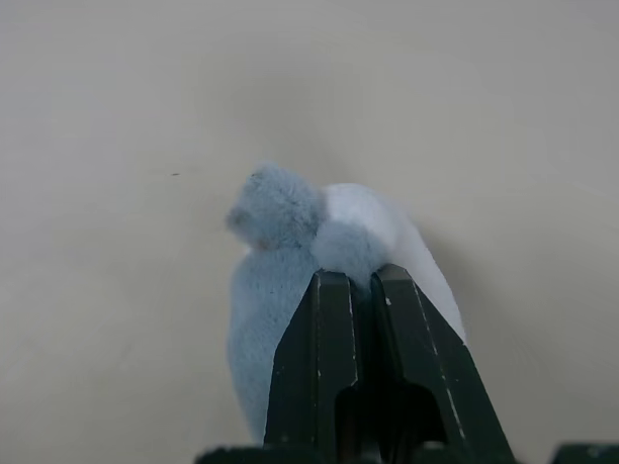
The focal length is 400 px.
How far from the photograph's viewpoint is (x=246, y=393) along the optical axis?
0.098 meters

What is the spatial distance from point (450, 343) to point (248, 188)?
0.194 feet

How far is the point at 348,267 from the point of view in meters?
0.087

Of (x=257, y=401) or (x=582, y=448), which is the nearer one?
(x=582, y=448)

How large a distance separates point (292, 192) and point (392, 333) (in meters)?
0.045

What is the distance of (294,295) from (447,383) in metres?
0.044

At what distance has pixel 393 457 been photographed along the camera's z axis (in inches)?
2.60

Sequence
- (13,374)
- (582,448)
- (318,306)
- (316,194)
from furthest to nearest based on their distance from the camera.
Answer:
1. (13,374)
2. (316,194)
3. (318,306)
4. (582,448)

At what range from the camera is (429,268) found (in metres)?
0.110

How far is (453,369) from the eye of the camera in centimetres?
6.2

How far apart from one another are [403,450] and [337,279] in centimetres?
3.3

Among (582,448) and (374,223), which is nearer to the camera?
(582,448)

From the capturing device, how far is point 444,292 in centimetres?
11.2

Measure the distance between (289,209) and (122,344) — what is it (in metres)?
0.097

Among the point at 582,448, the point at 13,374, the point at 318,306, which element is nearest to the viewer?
the point at 582,448

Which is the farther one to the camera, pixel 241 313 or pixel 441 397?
pixel 241 313

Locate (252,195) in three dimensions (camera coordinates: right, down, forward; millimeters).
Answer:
(-14, -9, 99)

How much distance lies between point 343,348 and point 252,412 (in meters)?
0.047

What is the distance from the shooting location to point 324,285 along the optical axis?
0.081 metres

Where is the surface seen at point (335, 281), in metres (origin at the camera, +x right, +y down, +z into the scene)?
(0.005, 0.010, 0.083)

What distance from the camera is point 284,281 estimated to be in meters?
0.098

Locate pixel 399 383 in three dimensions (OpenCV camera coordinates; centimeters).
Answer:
(1.4, 2.3, 6.0)

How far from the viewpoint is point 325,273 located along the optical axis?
0.087 m
